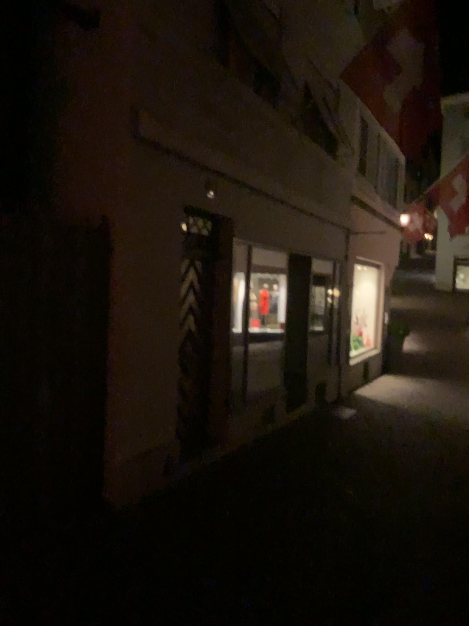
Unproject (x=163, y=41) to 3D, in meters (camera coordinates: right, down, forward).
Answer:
(-0.57, -2.15, 4.27)

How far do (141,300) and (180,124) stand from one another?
155 centimetres

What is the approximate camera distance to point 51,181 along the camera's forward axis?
416 centimetres

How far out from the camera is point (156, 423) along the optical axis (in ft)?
14.6

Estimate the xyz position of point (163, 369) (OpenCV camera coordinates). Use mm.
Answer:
(-600, 541, 4516)

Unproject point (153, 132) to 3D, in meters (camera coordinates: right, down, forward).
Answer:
(-0.62, -1.36, 4.12)

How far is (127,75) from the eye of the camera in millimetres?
3869

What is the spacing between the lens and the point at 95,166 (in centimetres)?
400

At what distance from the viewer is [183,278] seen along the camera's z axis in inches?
186

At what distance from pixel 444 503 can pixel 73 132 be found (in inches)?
172

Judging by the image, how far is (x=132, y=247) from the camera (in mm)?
3971

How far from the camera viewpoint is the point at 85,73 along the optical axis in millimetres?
4020

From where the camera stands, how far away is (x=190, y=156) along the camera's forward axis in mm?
4570

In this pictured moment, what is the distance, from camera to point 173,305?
4598mm
